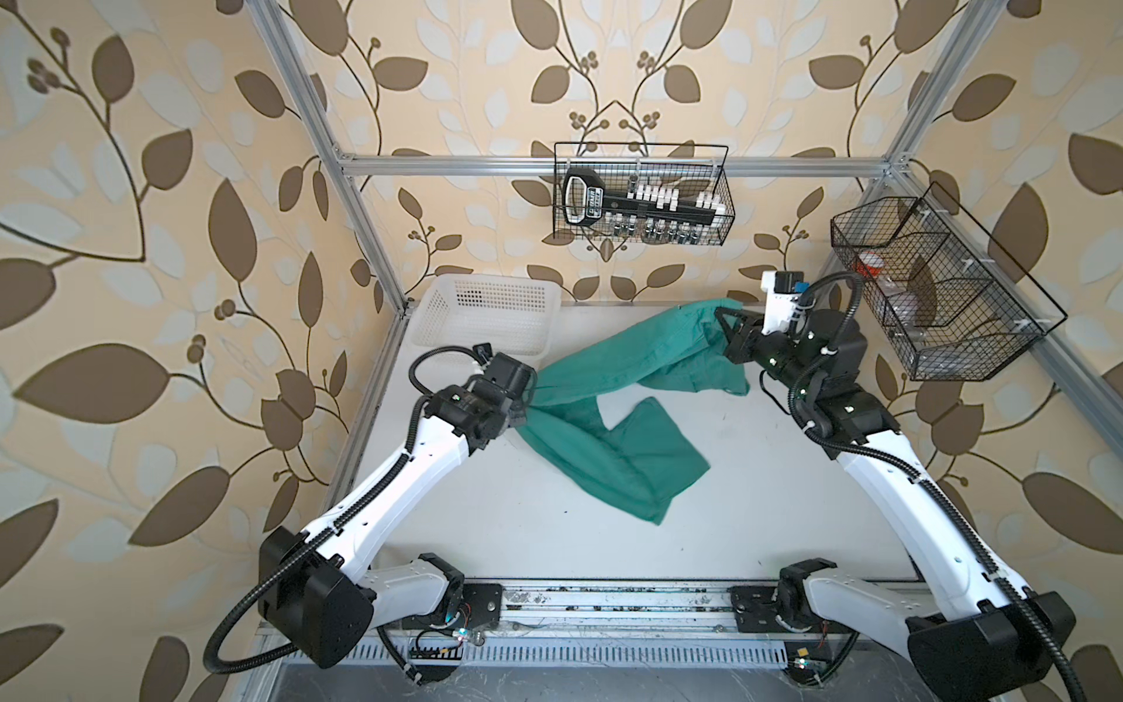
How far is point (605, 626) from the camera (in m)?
0.747
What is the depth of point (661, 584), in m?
0.783
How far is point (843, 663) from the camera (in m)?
0.702
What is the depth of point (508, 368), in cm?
60.0
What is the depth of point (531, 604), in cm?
76.6
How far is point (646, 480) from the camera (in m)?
0.887
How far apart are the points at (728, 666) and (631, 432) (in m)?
0.441
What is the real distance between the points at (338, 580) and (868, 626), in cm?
61.4
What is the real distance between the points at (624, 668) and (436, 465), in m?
0.504
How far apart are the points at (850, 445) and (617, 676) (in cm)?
52.8
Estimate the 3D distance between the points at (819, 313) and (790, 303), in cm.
6.4
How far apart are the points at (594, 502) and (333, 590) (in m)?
0.562
